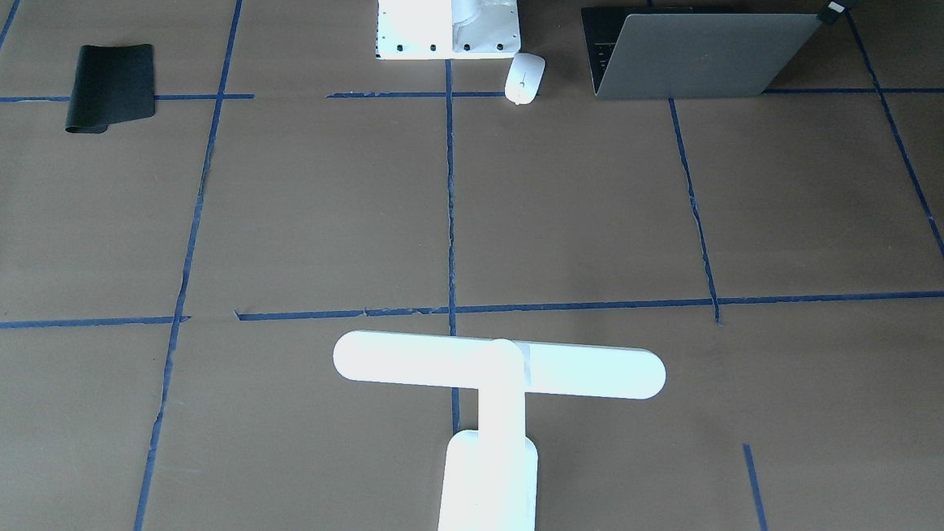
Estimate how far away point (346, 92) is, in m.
0.986
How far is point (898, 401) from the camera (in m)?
0.810
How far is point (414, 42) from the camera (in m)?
1.023
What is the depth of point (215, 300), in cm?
82.4
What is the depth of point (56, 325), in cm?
80.5
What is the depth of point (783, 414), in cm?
79.2
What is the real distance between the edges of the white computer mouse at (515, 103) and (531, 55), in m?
0.108
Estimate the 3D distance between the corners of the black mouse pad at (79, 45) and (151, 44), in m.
0.118
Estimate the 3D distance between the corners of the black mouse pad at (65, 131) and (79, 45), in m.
0.181
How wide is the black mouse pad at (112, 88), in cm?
13.7
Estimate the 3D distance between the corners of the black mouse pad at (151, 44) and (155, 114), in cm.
15.5
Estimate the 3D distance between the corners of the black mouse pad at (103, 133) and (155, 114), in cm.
8.5
